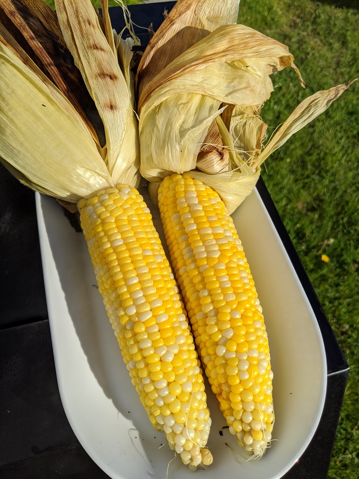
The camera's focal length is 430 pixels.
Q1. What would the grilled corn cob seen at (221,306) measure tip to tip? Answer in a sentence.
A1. A ruler laid along the grilled corn cob seen at (221,306) would read about 17.6 cm.

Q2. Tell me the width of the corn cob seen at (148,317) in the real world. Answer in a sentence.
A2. The real-world width of the corn cob seen at (148,317) is close to 4.3 cm.

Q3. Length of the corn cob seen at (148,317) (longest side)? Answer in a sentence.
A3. The physical length of the corn cob seen at (148,317) comes to roughly 17.3 cm.

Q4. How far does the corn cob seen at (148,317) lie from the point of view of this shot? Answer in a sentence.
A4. As far as I can tell, the corn cob seen at (148,317) is 25.0 cm from the camera.

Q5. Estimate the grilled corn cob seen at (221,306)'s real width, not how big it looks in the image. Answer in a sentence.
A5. The breadth of the grilled corn cob seen at (221,306) is about 4.3 cm.

